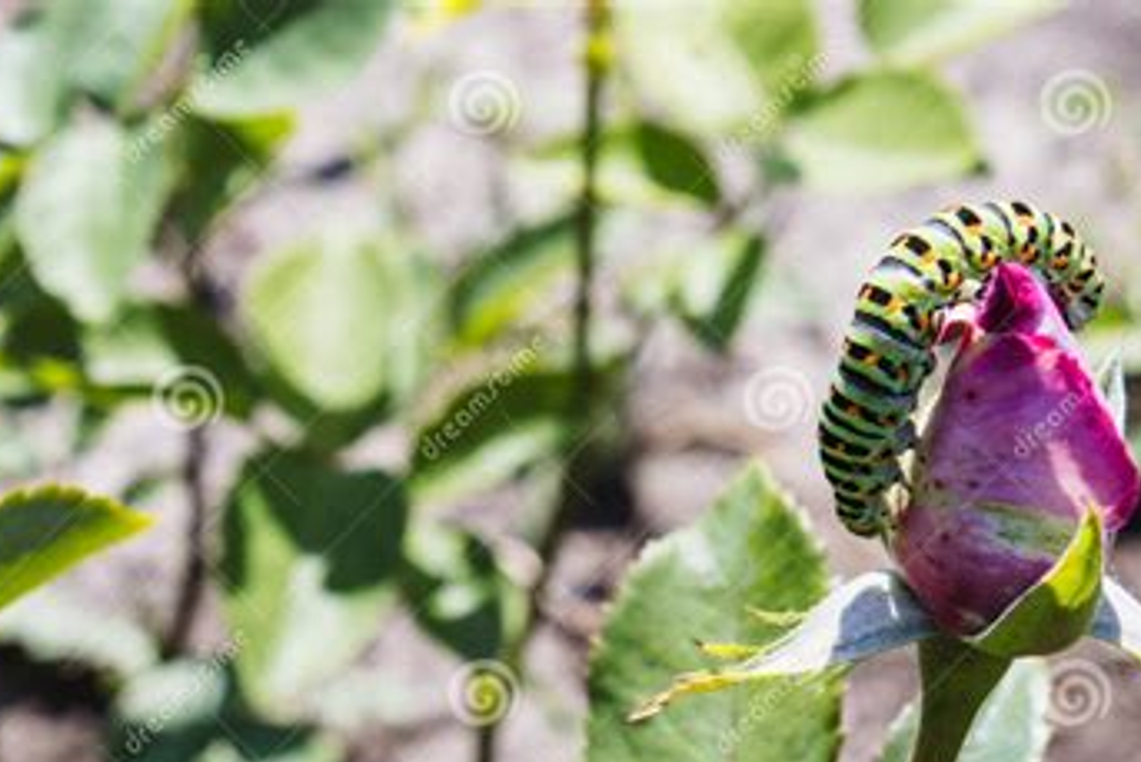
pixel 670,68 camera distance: 0.525 metres
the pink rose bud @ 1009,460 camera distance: 0.318 metres
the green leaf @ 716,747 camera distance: 0.393 metres
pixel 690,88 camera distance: 0.522 metres
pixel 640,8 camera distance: 0.528 metres
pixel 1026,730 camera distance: 0.395 metres
